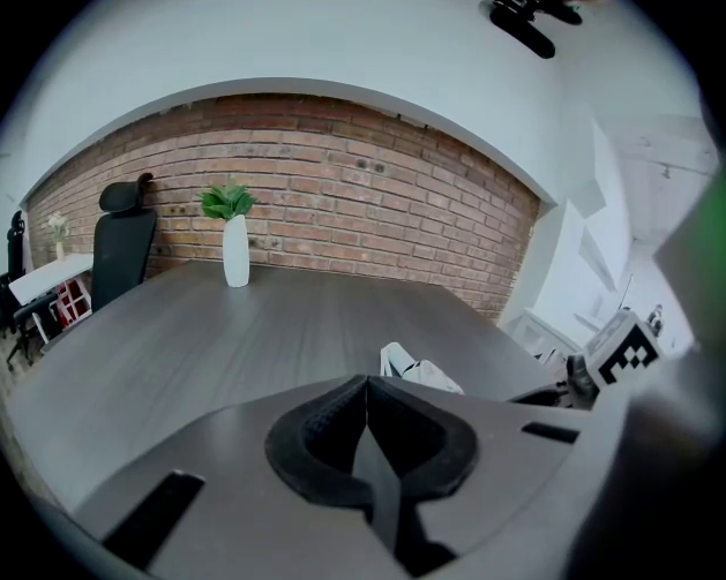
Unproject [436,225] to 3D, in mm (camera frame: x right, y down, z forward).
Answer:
(332, -292, 724)

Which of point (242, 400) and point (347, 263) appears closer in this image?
point (242, 400)

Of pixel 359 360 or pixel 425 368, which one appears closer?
pixel 425 368

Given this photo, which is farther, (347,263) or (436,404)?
(347,263)

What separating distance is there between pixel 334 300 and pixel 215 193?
432 millimetres

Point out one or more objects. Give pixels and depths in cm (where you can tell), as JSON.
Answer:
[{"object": "brick wall", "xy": [376, 204], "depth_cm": 64.9}, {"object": "white vase", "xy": [236, 253], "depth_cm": 41.7}, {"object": "black chair", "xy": [120, 243]}]

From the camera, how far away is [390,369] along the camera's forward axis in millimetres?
259

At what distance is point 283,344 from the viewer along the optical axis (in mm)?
301

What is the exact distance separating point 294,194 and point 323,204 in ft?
0.38

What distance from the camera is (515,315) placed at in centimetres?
95.1

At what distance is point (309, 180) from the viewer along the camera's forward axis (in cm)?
57.1

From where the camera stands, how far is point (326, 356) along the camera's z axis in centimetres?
29.6

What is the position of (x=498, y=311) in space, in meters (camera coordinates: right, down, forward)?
(0.943, 0.154, 1.036)

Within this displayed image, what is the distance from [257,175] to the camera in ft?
1.72

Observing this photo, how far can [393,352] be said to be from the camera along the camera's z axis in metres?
0.29

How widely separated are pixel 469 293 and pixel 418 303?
0.54 m

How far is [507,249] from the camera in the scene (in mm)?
850

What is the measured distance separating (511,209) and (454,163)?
46.7 centimetres
